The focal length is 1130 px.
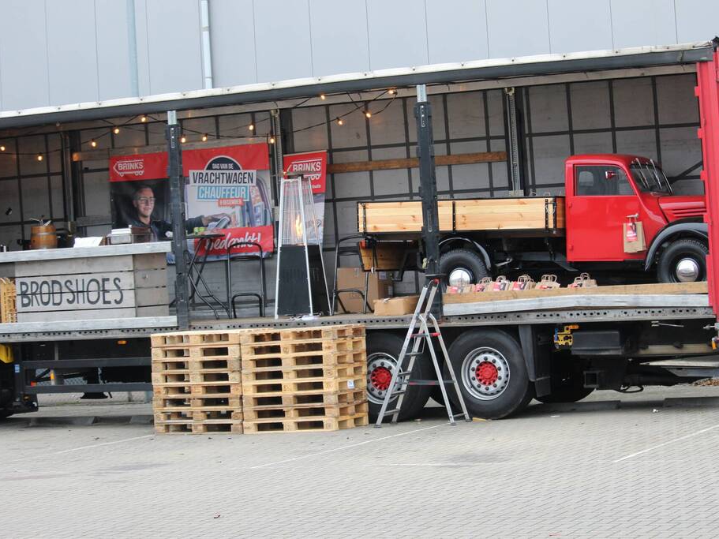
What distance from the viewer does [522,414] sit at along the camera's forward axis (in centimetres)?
1414

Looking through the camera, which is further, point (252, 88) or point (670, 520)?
point (252, 88)

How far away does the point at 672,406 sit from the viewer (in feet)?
45.9

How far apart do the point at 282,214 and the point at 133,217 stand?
5.35 metres

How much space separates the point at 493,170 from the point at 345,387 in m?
6.76

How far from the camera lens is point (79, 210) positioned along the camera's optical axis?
2165cm

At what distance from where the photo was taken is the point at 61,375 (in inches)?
626

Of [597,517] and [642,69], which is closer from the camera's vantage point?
[597,517]

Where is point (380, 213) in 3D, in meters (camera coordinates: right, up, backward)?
(0.31, 0.82, -16.58)

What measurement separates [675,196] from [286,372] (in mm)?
6133

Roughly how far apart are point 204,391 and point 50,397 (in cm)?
902

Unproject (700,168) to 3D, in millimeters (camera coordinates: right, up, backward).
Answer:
(5325, 1578, -17707)

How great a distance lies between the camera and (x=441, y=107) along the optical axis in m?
19.5

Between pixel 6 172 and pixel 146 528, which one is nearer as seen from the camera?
pixel 146 528

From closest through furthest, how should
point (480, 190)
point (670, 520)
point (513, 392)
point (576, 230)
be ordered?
1. point (670, 520)
2. point (513, 392)
3. point (576, 230)
4. point (480, 190)

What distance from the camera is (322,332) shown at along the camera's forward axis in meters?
13.4

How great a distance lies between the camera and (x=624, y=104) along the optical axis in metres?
18.3

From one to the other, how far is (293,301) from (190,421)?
7.30 ft

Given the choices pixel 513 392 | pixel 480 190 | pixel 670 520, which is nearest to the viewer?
pixel 670 520

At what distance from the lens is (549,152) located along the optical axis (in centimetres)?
1867

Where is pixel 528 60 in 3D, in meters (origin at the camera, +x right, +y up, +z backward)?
(1.96, 2.43, -13.19)

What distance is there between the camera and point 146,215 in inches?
826

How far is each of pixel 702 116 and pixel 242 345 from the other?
19.5ft
